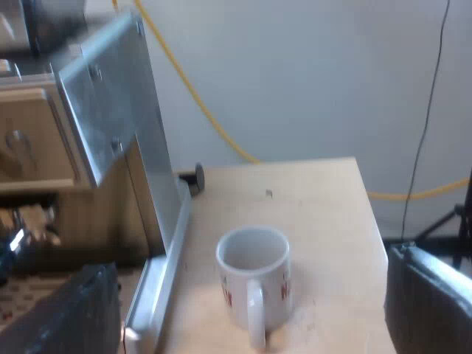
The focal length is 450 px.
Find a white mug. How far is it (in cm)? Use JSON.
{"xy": [253, 254], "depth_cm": 54.1}
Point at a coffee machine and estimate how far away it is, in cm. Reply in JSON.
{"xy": [84, 154], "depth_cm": 36.9}
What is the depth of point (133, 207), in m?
0.531
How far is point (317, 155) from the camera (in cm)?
138.8
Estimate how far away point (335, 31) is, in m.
1.179
